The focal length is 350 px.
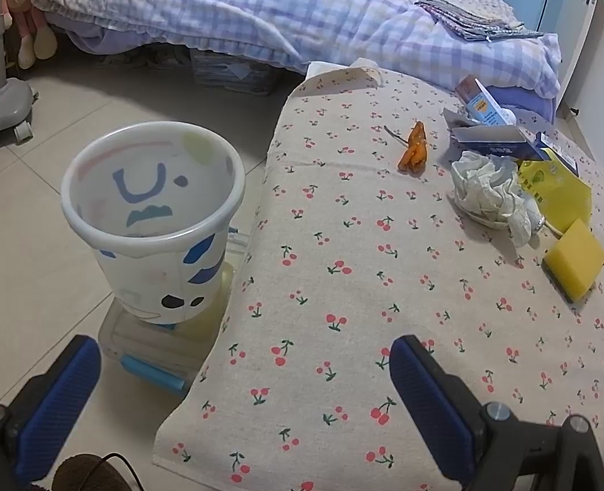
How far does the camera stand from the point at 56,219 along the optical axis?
620 millimetres

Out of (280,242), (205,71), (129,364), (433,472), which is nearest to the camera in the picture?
(433,472)

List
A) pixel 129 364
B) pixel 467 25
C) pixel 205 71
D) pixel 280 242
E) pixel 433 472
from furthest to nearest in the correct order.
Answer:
pixel 205 71, pixel 467 25, pixel 129 364, pixel 280 242, pixel 433 472

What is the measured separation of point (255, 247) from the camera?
272 millimetres

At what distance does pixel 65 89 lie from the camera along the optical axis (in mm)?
990

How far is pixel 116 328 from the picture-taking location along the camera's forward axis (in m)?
0.387

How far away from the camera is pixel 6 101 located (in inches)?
28.83

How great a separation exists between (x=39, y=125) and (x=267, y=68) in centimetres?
76.9

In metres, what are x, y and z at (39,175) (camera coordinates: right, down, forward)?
(-0.662, -0.184, 0.691)

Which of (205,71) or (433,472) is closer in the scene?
(433,472)

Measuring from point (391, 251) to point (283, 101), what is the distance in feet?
2.991

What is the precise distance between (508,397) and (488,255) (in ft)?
0.443

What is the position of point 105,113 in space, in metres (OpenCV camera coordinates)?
(-0.594, -0.416, 0.897)

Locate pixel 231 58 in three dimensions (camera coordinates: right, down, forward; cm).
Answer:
(-20.2, -58.5, 96.0)

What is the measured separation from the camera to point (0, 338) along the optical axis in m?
0.429

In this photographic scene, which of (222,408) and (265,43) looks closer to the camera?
(222,408)

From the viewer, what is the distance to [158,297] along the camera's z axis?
0.346 m

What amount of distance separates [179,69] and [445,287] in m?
1.246

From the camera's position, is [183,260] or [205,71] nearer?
[183,260]

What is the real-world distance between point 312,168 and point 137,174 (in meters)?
0.225

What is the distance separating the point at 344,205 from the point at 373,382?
0.158 m

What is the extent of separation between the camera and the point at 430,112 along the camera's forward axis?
1.509ft

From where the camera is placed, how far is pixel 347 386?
7.84 inches
